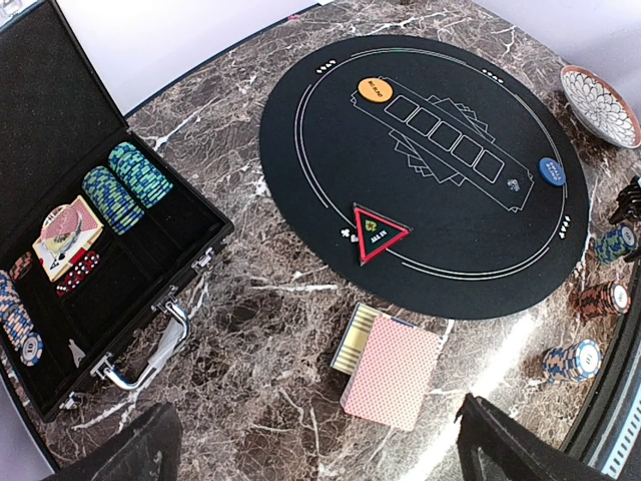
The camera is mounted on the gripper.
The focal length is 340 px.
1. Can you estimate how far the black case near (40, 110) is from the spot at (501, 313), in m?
0.56 metres
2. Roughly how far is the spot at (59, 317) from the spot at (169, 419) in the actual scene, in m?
0.32 metres
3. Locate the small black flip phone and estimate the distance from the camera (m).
I can't see the small black flip phone here.
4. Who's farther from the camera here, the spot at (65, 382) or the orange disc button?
the orange disc button
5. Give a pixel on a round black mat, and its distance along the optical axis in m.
(421, 170), 0.40 metres
